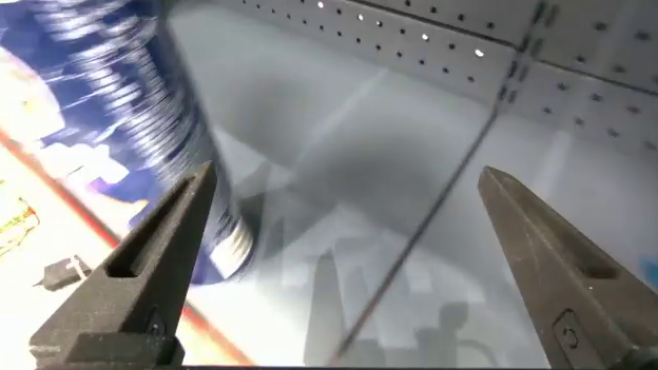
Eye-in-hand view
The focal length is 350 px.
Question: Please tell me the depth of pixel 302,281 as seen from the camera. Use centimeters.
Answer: Roughly 22.8 cm.

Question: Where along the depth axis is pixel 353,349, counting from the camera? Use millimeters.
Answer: 201 mm or so.

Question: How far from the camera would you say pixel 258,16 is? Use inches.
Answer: About 16.0 in from the camera.

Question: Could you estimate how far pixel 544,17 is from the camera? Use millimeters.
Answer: It's roughly 227 mm from the lens.

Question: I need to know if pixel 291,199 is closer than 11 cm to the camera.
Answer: no

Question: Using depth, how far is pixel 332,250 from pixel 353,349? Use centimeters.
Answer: Just about 6.5 cm.

